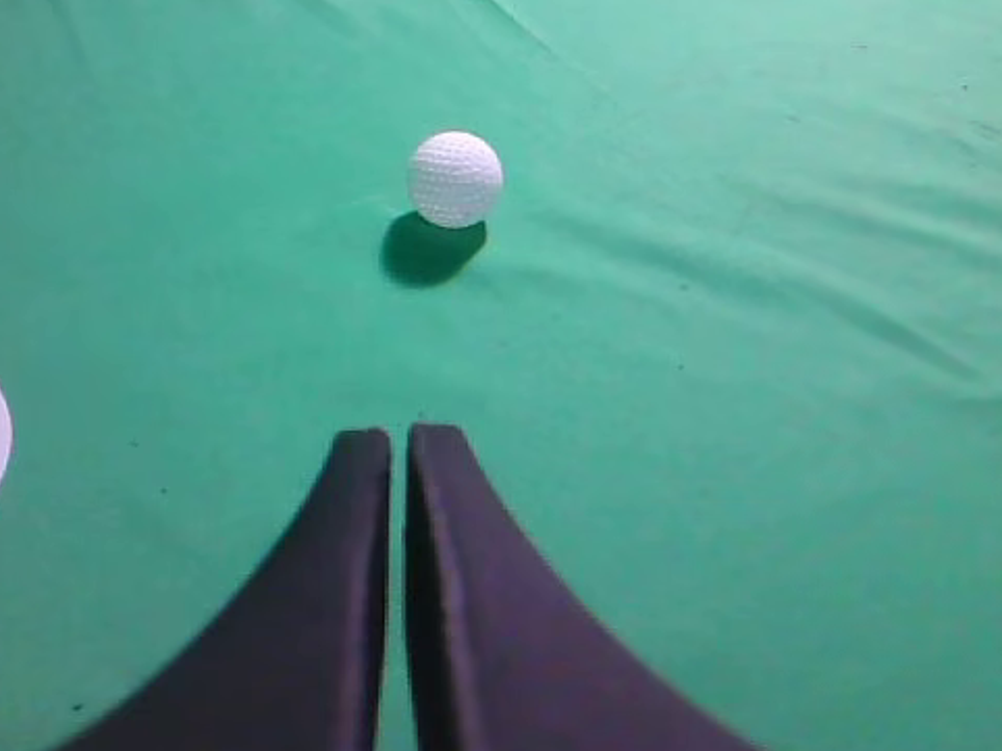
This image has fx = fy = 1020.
grip width for the white dimpled ball:
37 millimetres
